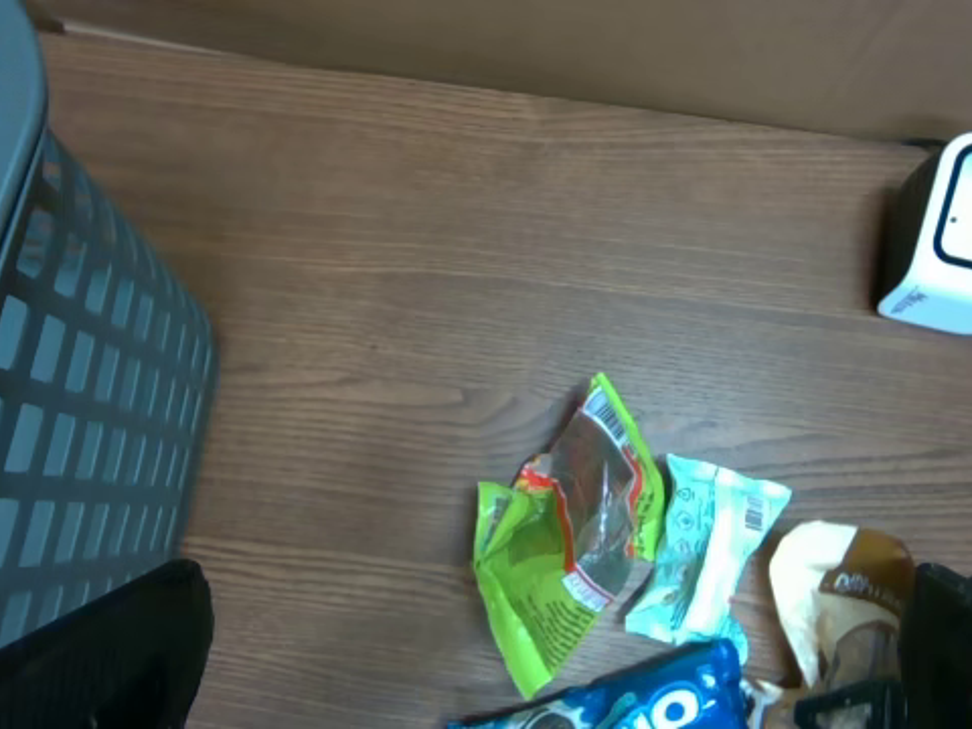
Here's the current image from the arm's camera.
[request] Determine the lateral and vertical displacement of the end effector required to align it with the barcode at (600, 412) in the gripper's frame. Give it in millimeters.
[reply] right: 34 mm, down: 143 mm
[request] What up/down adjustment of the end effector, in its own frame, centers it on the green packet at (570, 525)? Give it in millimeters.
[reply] down: 195 mm
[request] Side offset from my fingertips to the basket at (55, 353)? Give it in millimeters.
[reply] left: 205 mm
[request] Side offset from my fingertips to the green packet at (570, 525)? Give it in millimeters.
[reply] right: 13 mm
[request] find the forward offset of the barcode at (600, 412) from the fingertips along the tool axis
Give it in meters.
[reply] about 0.303 m
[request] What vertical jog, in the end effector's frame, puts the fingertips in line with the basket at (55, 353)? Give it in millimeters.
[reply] down: 42 mm
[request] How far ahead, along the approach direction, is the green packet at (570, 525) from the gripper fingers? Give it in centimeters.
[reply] about 25.2 cm
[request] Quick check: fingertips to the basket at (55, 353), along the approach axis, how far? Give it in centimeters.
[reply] about 17.5 cm
